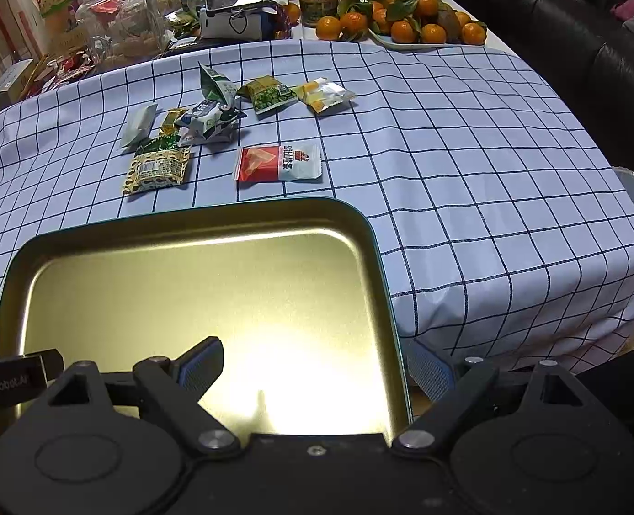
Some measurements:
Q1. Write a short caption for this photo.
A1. A robot gripper hovers over a shiny gold tray on a checked tablecloth, with small snack packets and oranges beyond it.

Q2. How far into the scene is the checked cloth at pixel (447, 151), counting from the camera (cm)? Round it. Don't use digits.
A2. Thirty-one centimetres.

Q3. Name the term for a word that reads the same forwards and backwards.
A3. A palindrome

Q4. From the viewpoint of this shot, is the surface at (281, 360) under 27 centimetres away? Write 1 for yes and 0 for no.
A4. 1

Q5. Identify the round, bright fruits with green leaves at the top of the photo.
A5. They look like mandarins or small oranges.

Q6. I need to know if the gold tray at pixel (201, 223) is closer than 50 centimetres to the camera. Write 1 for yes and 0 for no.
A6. 1

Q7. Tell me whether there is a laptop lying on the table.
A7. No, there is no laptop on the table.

